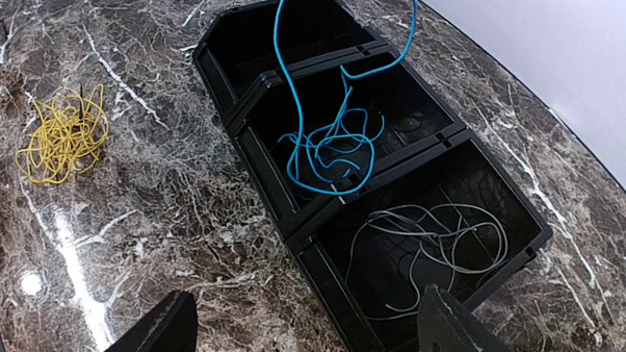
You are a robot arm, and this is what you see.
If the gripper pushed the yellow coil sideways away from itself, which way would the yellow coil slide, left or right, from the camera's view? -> Left.
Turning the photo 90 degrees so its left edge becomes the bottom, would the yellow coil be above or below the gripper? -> Below.
